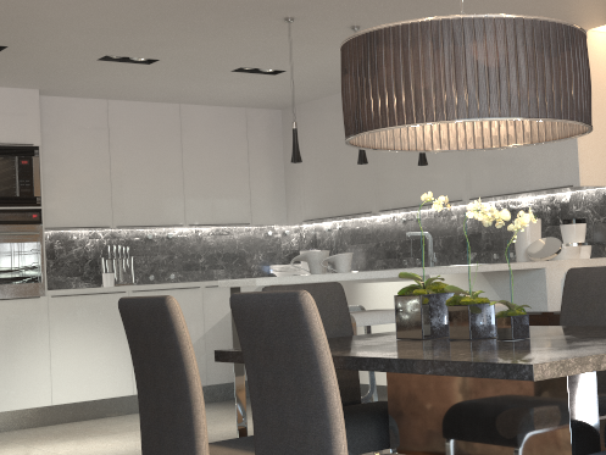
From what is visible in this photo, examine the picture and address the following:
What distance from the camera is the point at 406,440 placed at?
3642 mm

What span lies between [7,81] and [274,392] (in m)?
6.03

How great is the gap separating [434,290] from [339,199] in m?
5.50

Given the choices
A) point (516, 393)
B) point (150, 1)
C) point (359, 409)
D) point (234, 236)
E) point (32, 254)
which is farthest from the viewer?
point (234, 236)

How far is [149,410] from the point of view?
3297 millimetres

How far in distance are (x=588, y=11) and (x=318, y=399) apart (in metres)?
4.51

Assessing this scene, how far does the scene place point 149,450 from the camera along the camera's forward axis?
3.31 m

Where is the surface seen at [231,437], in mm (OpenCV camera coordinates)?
(-442, 1331, 7029)

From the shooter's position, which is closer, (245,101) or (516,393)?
(516,393)

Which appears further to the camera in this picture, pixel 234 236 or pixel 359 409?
pixel 234 236

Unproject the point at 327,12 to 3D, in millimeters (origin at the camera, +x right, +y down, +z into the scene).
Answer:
(145, -1236, 6260)

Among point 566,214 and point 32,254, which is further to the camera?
point 32,254

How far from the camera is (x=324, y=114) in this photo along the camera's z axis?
30.4 ft

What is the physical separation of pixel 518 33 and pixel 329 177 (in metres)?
6.16

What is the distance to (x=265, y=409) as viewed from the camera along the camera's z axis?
2.70m

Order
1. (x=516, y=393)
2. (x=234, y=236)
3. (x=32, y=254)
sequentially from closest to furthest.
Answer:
(x=516, y=393) < (x=32, y=254) < (x=234, y=236)

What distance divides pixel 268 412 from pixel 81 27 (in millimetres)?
4333

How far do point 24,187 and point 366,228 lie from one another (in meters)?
2.72

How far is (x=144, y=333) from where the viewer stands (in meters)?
3.23

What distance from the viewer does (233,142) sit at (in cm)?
960

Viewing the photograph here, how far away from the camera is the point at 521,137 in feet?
11.6

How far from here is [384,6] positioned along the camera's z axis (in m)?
6.13

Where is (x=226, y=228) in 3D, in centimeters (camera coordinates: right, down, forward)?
(-66, 1, 989)
